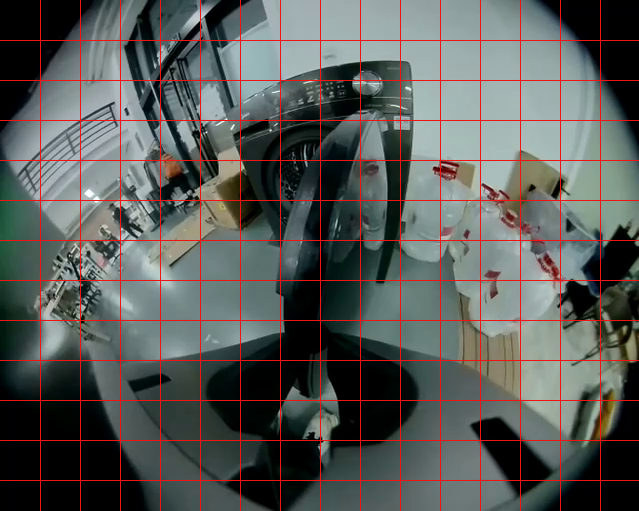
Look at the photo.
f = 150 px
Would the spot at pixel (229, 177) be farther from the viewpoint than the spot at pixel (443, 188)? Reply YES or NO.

YES

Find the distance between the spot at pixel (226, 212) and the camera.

Around 45.2 inches

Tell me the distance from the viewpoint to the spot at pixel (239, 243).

Around 45.5 inches

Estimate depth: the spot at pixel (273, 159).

Around 17.1 inches

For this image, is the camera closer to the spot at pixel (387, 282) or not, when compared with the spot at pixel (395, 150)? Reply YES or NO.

NO

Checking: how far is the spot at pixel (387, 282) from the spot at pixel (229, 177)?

Around 54.4 inches

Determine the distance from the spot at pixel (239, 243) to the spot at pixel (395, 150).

Around 47.3 inches

